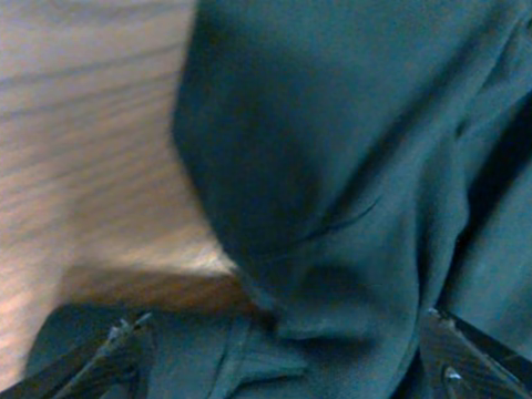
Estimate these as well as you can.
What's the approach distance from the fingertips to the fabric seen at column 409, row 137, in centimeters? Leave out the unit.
8.3
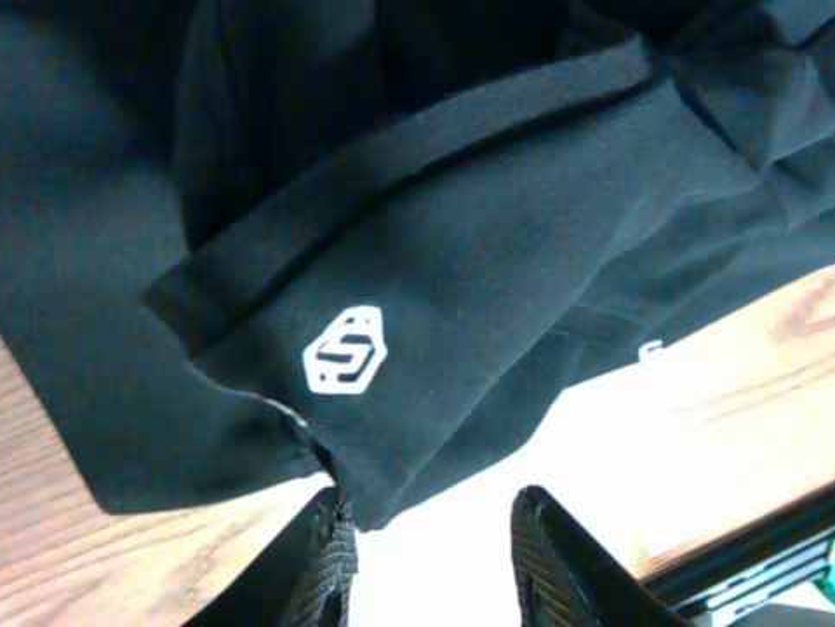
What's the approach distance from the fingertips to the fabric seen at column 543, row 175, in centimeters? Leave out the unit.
4.5
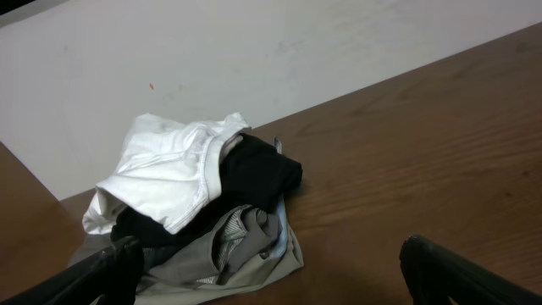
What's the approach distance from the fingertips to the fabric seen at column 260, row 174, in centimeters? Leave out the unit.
19.7
